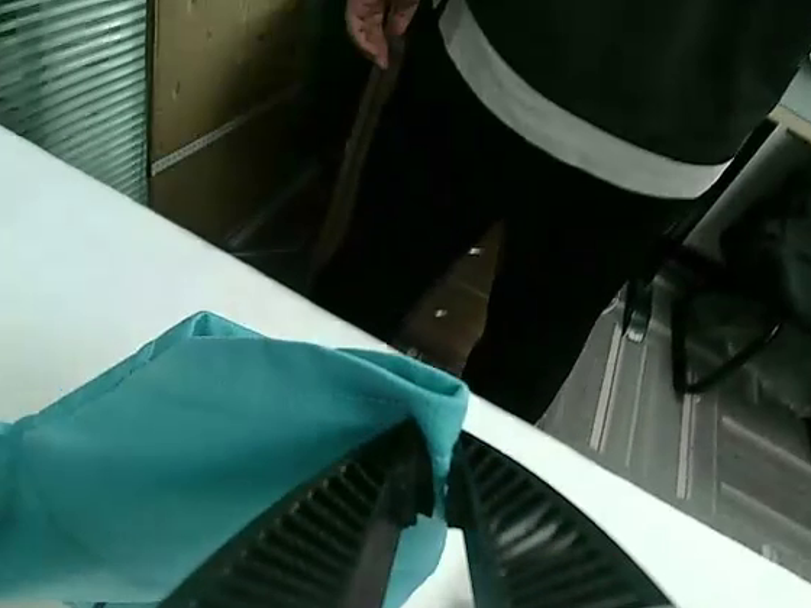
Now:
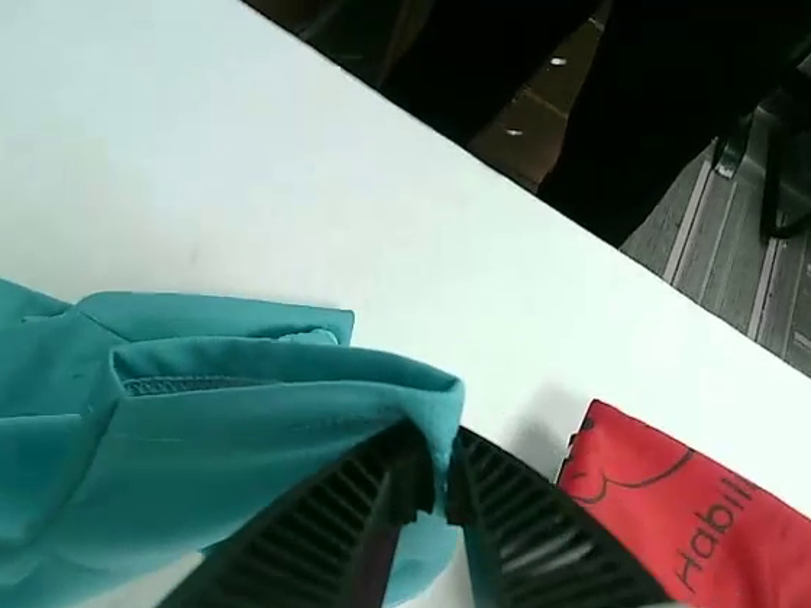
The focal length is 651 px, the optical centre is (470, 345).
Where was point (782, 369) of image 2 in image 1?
[690, 528]
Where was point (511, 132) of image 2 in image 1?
[438, 313]
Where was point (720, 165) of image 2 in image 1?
[629, 331]
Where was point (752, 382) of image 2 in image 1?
[664, 543]
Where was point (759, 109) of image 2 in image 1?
[657, 279]
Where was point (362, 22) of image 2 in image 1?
[294, 224]
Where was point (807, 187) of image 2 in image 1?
[710, 345]
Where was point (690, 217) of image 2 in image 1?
[609, 380]
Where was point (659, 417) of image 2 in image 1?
hidden
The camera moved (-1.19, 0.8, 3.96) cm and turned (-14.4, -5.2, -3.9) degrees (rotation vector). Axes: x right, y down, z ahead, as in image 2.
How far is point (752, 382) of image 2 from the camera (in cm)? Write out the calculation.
In image 1: (664, 543)
Lens distortion: small
Without the rotation = (664, 543) rotated by (14.4, 5.2, 3.9) degrees = (712, 391)
Shift in x = 712 - 752 = -40 px
Pixels from centre = 712 - 470 = 242 px
Depth = (focal length * move right - pixels from centre * move ahead) / shift = (651 * (-1.19) - 242 * 3.96) / (-40) = (-774.69 - 958.32) / (-40) = -1733.01 / (-40) = 43.3 cm
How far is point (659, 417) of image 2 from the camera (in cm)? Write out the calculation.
In image 1: hidden, so can't triangulate
Depth ≈ 40.5 cm
